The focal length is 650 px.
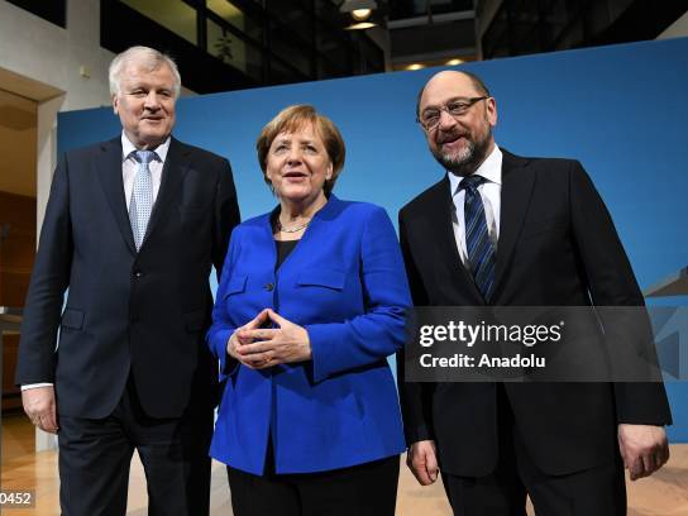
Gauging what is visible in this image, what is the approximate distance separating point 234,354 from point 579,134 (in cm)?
418

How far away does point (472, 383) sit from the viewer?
137cm

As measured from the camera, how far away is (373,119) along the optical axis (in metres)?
5.20

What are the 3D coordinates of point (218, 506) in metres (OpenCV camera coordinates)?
(-0.64, 1.27, 3.32)

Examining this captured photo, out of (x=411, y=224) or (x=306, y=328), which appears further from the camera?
(x=411, y=224)

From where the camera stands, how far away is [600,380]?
1.33 meters

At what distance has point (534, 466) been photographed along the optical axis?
1.32 meters

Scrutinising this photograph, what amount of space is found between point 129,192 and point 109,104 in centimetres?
508

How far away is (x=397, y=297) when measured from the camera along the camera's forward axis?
1353 mm

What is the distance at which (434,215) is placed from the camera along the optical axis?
59.9 inches

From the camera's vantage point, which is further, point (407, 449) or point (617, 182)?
point (617, 182)

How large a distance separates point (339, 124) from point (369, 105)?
0.29 meters

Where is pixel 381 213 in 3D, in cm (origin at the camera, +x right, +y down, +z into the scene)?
(8, -10, 145)

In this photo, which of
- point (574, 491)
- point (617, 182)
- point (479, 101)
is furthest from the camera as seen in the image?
point (617, 182)

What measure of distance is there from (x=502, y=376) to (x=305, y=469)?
1.45ft

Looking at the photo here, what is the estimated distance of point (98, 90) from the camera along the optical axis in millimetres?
5954

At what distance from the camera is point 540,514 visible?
132cm

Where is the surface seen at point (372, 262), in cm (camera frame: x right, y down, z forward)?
(6, 1, 138)

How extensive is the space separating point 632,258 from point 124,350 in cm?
406

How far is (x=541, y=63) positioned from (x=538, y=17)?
11.8 ft

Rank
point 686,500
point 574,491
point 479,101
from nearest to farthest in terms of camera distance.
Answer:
point 574,491, point 479,101, point 686,500

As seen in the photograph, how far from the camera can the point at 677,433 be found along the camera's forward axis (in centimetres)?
460

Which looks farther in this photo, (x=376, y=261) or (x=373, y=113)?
(x=373, y=113)
